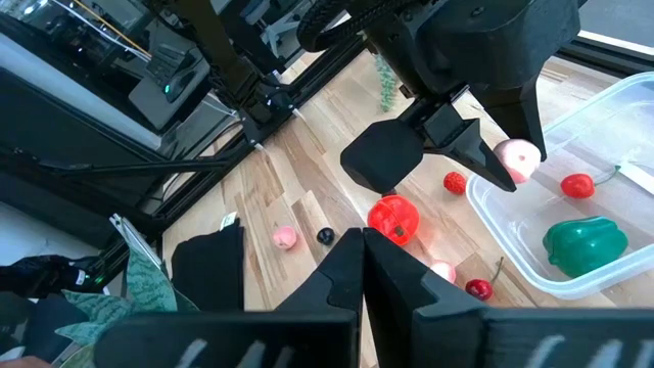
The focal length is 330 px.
Sweeping your gaze up the frame from its lower edge, which would you notice first, the pink round toy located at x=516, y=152 or the glossy green pepper located at x=585, y=241?
A) the pink round toy
B) the glossy green pepper
Answer:
B) the glossy green pepper
If a gradient fades the image to black at its top edge, which of the pink round toy or the glossy green pepper located at x=585, y=241 would be dimmed more?
A) the pink round toy
B) the glossy green pepper
Answer:
A) the pink round toy
